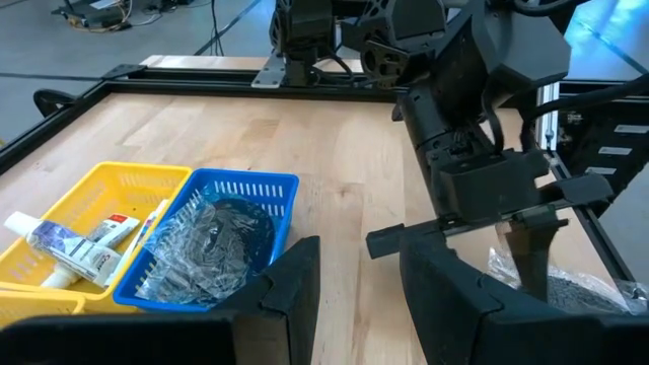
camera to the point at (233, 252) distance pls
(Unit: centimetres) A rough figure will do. 26 cm
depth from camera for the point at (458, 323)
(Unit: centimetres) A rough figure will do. 7 cm
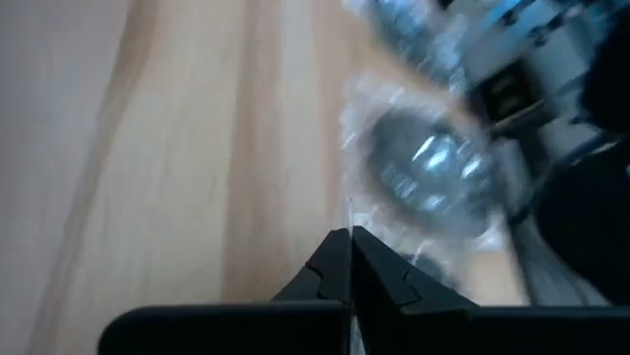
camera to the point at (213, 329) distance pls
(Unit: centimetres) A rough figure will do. 4 cm
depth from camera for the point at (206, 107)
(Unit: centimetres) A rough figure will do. 13 cm
